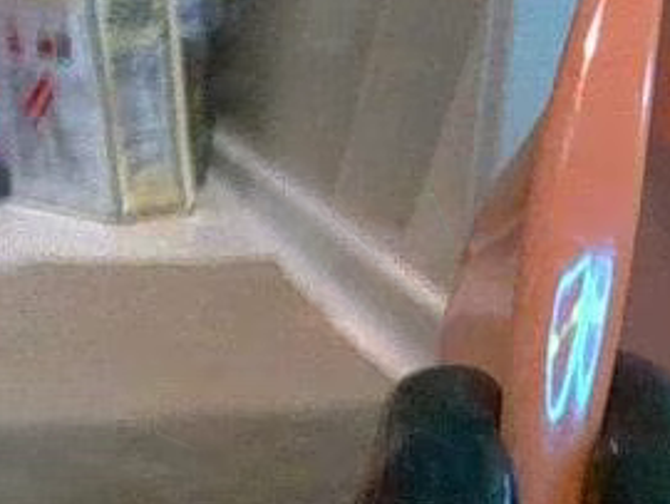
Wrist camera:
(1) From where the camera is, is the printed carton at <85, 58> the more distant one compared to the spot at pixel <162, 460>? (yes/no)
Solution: Yes
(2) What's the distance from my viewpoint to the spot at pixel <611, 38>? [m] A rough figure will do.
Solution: Approx. 0.08 metres
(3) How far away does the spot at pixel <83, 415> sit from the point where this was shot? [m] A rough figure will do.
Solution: Approx. 0.39 metres
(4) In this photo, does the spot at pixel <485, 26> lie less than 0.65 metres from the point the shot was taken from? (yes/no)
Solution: Yes
